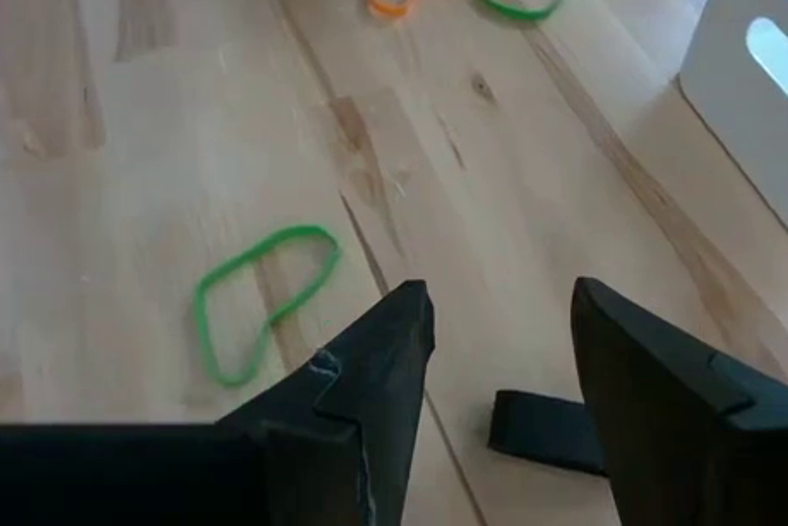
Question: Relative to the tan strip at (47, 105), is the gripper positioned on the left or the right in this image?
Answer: right

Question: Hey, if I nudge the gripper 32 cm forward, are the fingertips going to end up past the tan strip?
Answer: Yes

